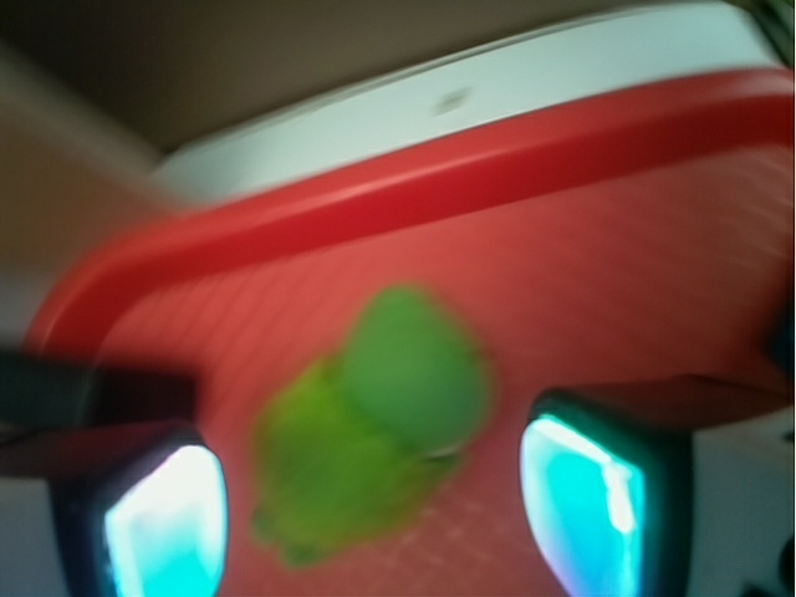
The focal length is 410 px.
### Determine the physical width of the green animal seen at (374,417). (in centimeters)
4.8

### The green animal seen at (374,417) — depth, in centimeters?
11.3

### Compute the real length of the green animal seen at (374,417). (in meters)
0.082

